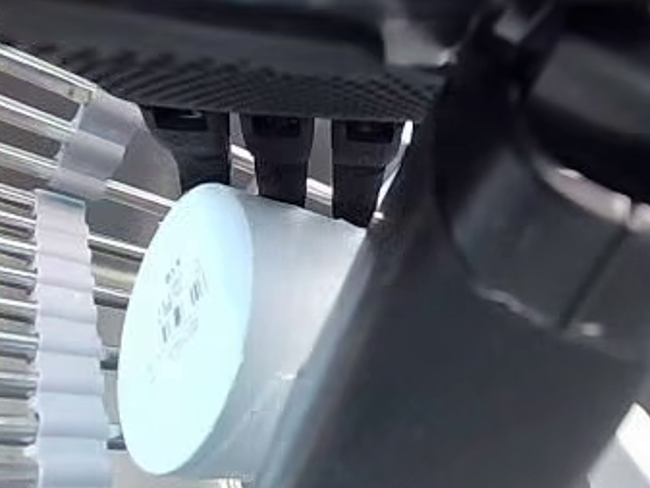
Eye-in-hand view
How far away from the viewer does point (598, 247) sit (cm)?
5

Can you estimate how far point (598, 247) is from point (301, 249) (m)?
0.08

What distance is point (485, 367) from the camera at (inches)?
2

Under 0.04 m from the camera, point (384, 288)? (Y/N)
N

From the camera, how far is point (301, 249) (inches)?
5

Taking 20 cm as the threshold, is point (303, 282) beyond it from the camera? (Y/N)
N

